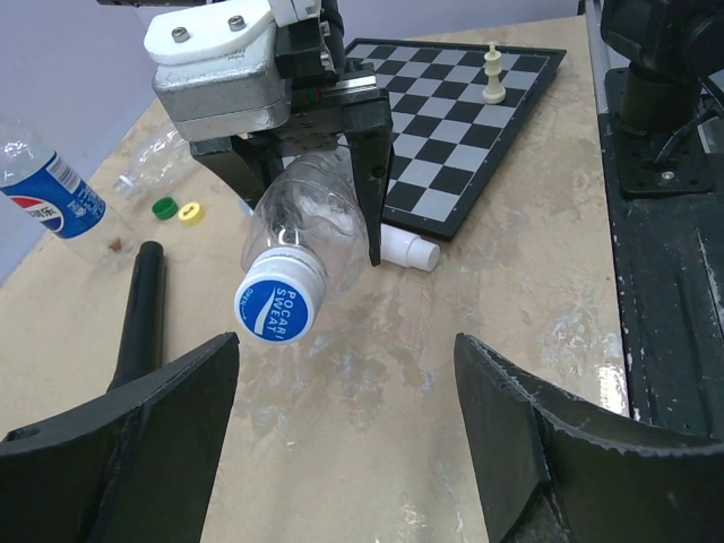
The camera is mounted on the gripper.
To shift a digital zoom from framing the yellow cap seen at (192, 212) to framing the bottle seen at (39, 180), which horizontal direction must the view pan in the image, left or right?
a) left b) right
a) left
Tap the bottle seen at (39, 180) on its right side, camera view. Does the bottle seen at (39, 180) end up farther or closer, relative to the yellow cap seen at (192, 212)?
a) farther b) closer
a) farther
